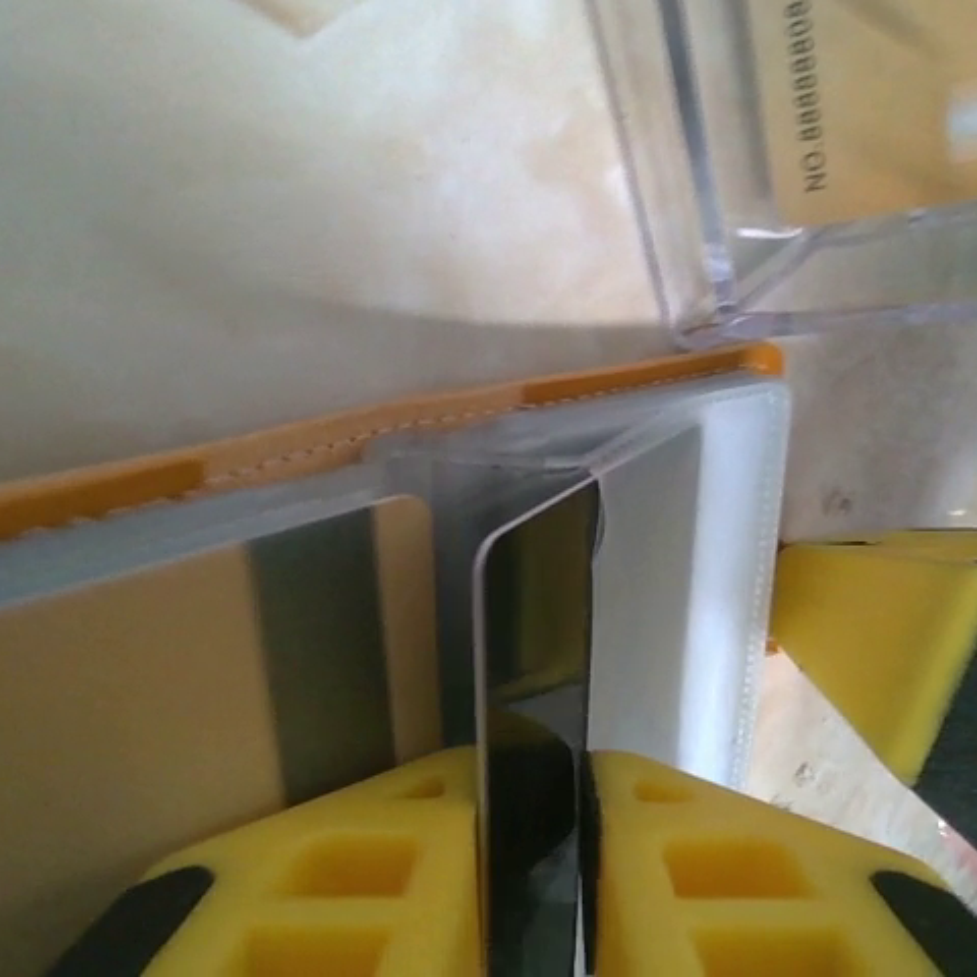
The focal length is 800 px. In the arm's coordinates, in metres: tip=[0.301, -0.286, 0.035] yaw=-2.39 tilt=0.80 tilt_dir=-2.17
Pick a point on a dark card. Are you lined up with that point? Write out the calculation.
Dark card: at (542, 611)
Spot straight below the gripper: (543, 787)
Gap right in the picture: about -0.004 m
Gap up in the picture: about 0.026 m
Picture right, in the arm's axes = (cos(yaw), sin(yaw)) = (cos(-2.39), sin(-2.39)) = (-0.731, -0.683)
Picture up, in the arm's axes = (-sin(yaw), cos(yaw)) = (0.683, -0.731)
Move = gap right * picture right + gap up * picture up = -0.004 * (-0.731, -0.683) + 0.026 * (0.683, -0.731) = (0.021, -0.016) m
Goal = tip + move = (0.301, -0.286) + (0.021, -0.016) = (0.322, -0.302) m
Distance to move = sqrt(0.021^2 + (-0.016)^2) = 0.026 m
Lined up (within 0.02 m)? 0.026 >= 0.02, so no
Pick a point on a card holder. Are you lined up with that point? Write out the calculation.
Card holder: at (80, 497)
Spot straight below the gripper: (543, 787)
Gap right in the picture: about -0.038 m
Gap up in the picture: about 0.040 m
Picture right, in the arm's axes = (cos(yaw), sin(yaw)) = (cos(-2.39), sin(-2.39)) = (-0.731, -0.683)
Picture up, in the arm's axes = (-sin(yaw), cos(yaw)) = (0.683, -0.731)
Move = gap right * picture right + gap up * picture up = -0.038 * (-0.731, -0.683) + 0.040 * (0.683, -0.731) = (0.055, -0.003) m
Goal = tip + move = (0.301, -0.286) + (0.055, -0.003) = (0.356, -0.289) m
Distance to move = sqrt(0.055^2 + (-0.003)^2) = 0.055 m
Lined up (within 0.02 m)? 0.055 >= 0.02, so no
